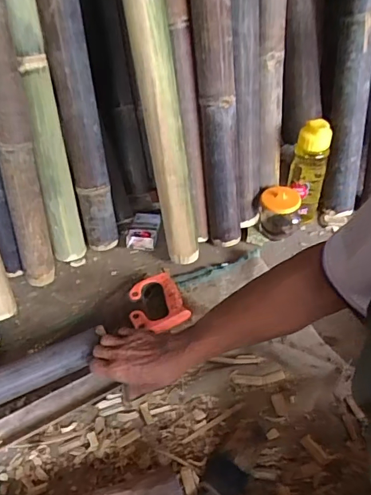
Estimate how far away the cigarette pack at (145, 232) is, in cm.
97.6
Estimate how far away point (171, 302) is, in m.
0.824
